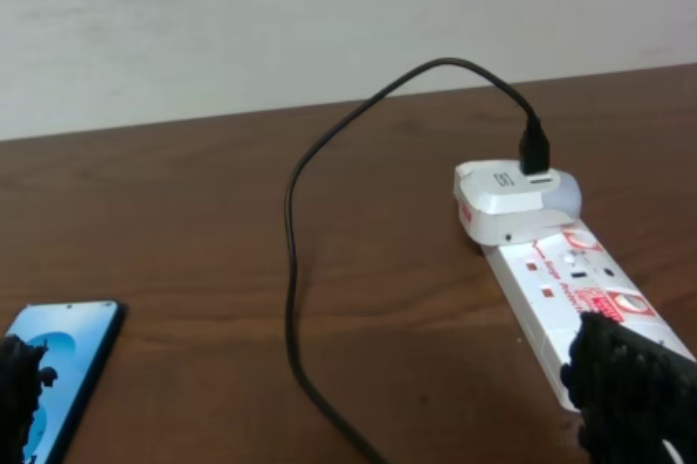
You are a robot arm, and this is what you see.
The axial distance from the jaws to the phone @ 73,327 is 20.0 cm.
The lateral correction needed for the phone @ 73,327 is to the left.
